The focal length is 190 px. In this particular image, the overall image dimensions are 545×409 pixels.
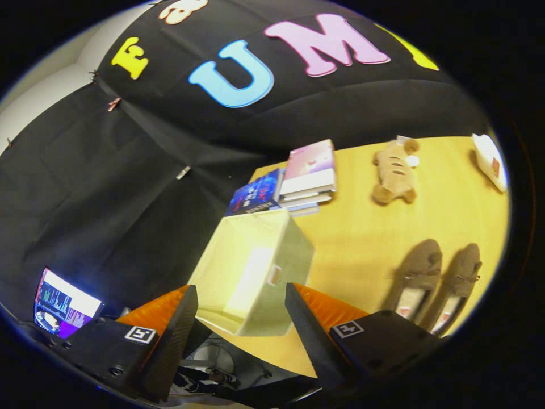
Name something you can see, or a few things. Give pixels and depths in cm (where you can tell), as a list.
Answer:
- lit screen (63, 304)
- pale storage box (252, 270): 50.8 cm
- tan plush toy (394, 170): 40.0 cm
- wooden table (361, 233): 42.0 cm
- white packet (490, 160)
- blue book (258, 193): 66.7 cm

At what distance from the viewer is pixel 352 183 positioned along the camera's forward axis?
1.810 feet

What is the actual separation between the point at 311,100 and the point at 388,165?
1.307ft

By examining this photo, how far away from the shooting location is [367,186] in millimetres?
508

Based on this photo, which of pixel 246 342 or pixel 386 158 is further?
pixel 386 158

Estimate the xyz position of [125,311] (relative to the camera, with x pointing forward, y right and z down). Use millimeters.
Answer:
(620, -783, 687)

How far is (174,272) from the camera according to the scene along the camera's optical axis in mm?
905

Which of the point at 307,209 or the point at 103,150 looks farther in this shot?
the point at 103,150

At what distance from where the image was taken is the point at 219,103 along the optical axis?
71.4 centimetres

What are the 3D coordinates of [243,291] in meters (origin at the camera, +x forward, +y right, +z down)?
(0.469, -0.073, 0.280)

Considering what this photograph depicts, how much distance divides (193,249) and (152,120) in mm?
987

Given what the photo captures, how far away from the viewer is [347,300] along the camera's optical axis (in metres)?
0.32

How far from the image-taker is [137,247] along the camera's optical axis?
784 mm

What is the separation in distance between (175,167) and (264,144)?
0.60 m

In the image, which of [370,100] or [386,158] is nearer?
[386,158]

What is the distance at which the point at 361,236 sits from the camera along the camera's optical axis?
414 millimetres

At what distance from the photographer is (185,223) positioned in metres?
1.01

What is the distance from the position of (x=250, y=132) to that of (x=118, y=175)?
2.567 feet
